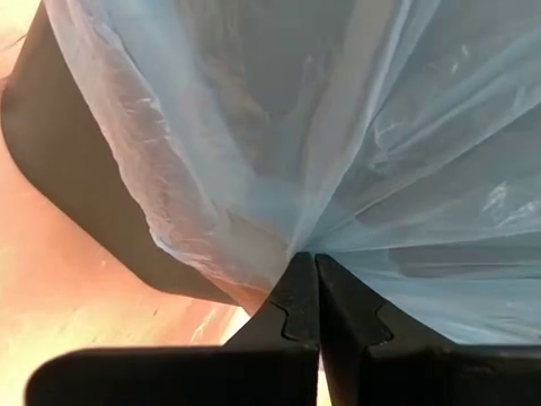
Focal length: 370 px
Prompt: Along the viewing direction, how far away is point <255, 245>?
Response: 10.3 cm

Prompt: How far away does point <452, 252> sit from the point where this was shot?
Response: 10.4 cm

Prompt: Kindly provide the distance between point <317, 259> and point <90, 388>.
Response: 6.8 cm

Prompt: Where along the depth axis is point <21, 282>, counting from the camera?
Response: 15.9 cm

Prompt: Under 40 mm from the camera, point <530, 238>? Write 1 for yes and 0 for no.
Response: 0

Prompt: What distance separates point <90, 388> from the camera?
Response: 3.6 cm

